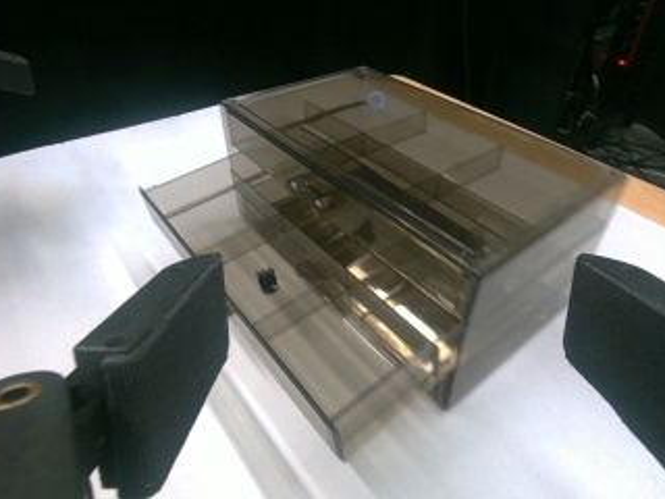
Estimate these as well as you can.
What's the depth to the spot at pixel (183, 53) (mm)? The spot at pixel (183, 53) sits about 712 millimetres away.
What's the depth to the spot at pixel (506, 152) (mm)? The spot at pixel (506, 152) sits about 283 millimetres away.
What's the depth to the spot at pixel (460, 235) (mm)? The spot at pixel (460, 235) sits about 204 millimetres away.
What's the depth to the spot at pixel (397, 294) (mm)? The spot at pixel (397, 294) sits about 241 millimetres away.
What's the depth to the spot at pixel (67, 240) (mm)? The spot at pixel (67, 240) sits about 376 millimetres away.
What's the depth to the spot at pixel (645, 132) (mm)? The spot at pixel (645, 132) sits about 1881 millimetres away.
